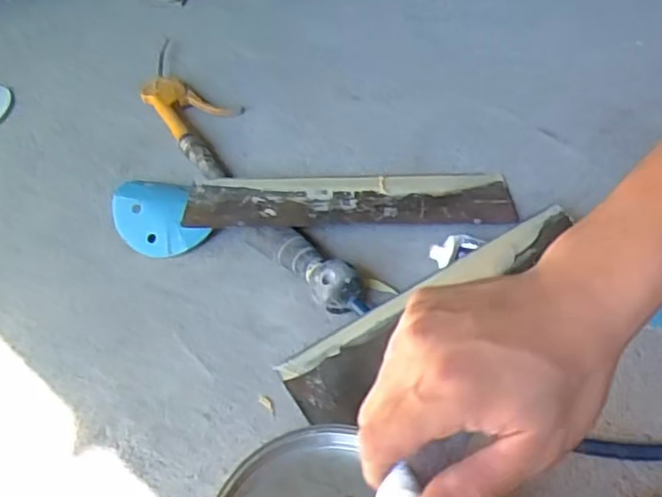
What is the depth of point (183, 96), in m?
0.799
